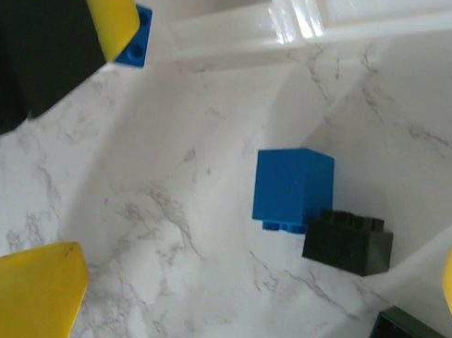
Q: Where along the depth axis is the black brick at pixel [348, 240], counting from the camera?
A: It's roughly 15.9 cm from the lens.
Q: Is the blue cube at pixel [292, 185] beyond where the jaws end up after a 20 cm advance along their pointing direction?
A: no
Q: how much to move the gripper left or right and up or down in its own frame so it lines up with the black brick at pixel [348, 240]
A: Shift 3.6 cm right and 4.2 cm down.
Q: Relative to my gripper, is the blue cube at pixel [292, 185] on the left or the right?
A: Right, as far as I can tell.
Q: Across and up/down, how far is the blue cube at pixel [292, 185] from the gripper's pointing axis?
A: Go 1.4 cm right and 3.4 cm down.
